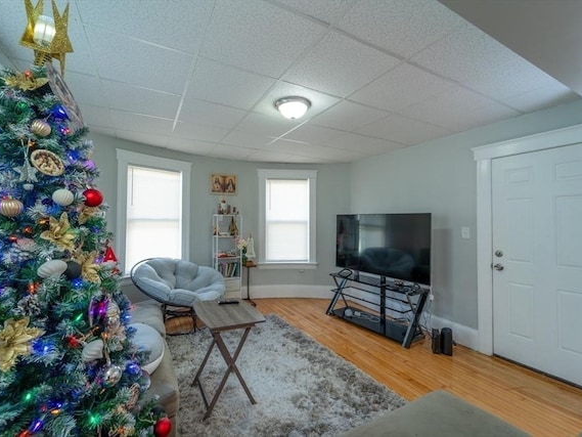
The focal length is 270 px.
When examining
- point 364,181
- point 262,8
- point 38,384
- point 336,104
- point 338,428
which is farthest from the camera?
point 364,181

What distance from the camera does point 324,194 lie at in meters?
4.85

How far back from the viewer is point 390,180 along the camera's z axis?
13.2 feet

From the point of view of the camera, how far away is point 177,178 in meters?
4.10

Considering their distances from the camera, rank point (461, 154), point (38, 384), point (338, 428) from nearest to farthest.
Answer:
point (38, 384) → point (338, 428) → point (461, 154)

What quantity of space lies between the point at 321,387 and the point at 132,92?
9.46 ft

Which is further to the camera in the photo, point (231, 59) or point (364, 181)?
point (364, 181)

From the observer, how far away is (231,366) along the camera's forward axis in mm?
1935

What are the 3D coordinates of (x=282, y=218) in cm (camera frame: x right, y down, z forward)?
(-16, 0, 480)

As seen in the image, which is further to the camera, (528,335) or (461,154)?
(461,154)

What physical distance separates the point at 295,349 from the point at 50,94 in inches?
109

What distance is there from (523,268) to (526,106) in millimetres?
1507

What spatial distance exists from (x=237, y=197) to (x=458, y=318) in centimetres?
355

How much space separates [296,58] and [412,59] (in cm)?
76

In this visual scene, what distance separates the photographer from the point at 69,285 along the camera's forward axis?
81cm

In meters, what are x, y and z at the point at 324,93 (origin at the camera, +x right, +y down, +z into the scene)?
(0.27, -1.03, 2.22)

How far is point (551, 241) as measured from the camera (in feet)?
8.24

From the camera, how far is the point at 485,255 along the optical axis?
2934 mm

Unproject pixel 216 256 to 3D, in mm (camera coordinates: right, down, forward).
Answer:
(-1208, 608, 4230)

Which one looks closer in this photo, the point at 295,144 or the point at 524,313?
the point at 524,313

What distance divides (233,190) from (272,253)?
1.30m

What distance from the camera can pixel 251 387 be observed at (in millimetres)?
2142

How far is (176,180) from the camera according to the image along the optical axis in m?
4.09
